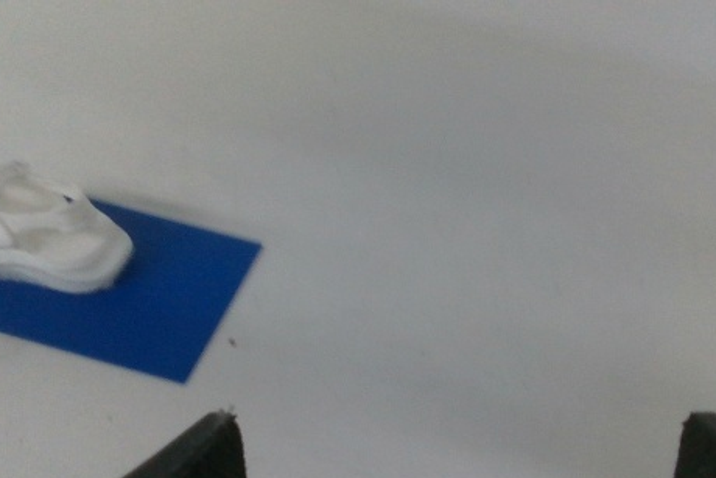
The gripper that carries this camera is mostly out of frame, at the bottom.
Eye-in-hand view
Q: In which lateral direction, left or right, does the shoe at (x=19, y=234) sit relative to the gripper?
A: left
